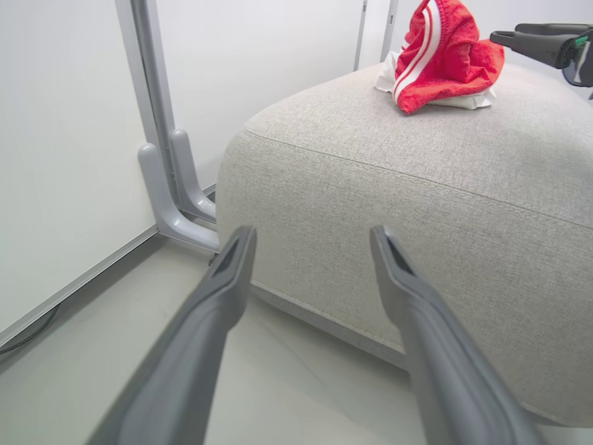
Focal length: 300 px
Which is closer to the camera if you compare pixel column 275, row 238 and the large grey fabric-upholstered seat seen at column 483, row 204?
Answer: large grey fabric-upholstered seat seen at column 483, row 204
In this picture, how far from the camera is pixel column 52, row 278? Answer in metres. Number only.
Answer: 0.477
Find the depth of pixel column 269, row 134. Answer in metres. Number only.
Answer: 0.367
Find the distance between pixel column 210, row 19 and the camera. Answer in metres. Number only.
Answer: 0.589
At what distance from the camera does pixel column 442, row 230 appear? Answer in metres. Number only.
Answer: 0.273
From where this photo was taken, how far away is pixel column 122, row 109? Answer in metres. Number only.
Answer: 0.491
